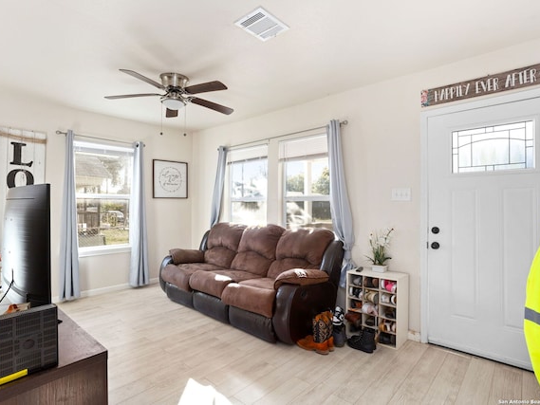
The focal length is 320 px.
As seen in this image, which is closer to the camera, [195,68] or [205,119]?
[195,68]

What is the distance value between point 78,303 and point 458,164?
4.62m

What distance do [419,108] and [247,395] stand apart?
2867mm

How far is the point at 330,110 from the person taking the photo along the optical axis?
12.4ft

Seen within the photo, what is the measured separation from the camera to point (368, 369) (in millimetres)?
2513

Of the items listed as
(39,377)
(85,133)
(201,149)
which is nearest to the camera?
(39,377)

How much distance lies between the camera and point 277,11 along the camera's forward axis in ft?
7.22

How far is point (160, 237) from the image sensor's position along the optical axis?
529cm

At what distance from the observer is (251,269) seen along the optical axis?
3.89m

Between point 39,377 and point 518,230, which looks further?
point 518,230

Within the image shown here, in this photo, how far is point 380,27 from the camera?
236 centimetres

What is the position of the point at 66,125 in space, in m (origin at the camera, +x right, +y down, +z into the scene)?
(-2.66, -1.01, 4.28)

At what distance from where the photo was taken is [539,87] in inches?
96.9

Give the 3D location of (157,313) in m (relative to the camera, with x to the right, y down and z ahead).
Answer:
(-1.31, 1.29, 3.77)

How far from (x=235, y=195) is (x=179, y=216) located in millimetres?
1158

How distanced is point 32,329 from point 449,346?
3.08m

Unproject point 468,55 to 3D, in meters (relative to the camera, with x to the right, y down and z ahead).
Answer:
(1.71, -1.27, 2.75)

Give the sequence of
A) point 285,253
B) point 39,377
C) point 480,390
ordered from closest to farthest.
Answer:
point 39,377
point 480,390
point 285,253

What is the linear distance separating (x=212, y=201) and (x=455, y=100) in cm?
362

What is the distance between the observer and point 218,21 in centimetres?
232

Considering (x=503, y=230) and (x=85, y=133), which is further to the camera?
(x=85, y=133)

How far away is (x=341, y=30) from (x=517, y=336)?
2747mm

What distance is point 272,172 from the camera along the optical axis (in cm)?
443
